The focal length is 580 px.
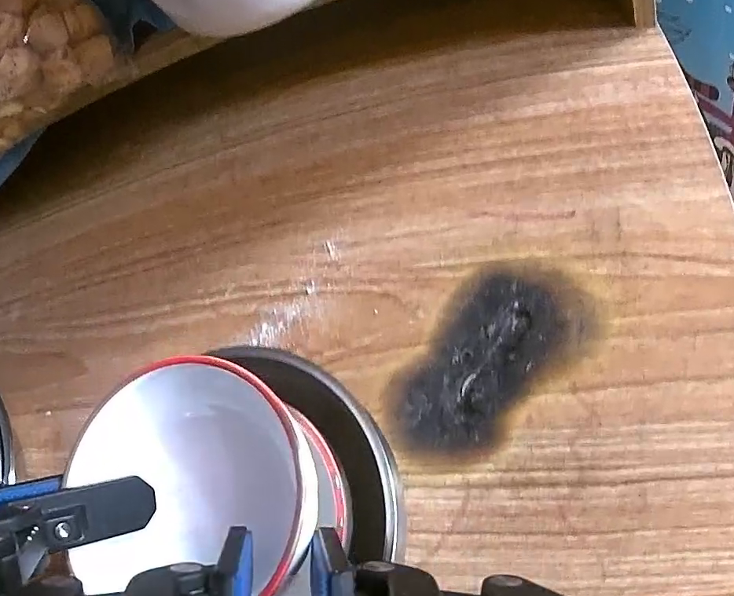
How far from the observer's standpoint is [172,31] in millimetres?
297

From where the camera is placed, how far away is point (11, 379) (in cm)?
33.0

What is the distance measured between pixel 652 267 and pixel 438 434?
0.11m

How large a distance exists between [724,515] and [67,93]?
362 millimetres

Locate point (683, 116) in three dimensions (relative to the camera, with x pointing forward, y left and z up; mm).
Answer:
(231, -146, 88)

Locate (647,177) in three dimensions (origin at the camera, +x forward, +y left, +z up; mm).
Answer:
(225, -120, 55)

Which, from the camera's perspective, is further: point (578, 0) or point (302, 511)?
point (578, 0)

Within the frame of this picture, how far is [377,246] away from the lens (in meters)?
0.26

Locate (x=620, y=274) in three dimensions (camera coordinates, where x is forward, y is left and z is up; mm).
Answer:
(213, -99, 12)

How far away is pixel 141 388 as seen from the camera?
0.16 m

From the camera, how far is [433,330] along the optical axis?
0.23 meters

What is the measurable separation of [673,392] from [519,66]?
17.8 cm

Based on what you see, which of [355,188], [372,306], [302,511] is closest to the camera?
[302,511]

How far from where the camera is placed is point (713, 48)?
1.178ft

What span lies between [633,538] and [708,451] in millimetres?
40

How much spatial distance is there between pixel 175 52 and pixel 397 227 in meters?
0.17

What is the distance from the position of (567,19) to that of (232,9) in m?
0.17

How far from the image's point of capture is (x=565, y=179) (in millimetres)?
240

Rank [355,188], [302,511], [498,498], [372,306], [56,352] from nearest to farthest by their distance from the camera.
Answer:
[302,511], [498,498], [372,306], [355,188], [56,352]

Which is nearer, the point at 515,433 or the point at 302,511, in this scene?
the point at 302,511

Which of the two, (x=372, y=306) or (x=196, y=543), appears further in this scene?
(x=372, y=306)

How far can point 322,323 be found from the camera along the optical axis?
254 millimetres

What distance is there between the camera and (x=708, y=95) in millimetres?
414
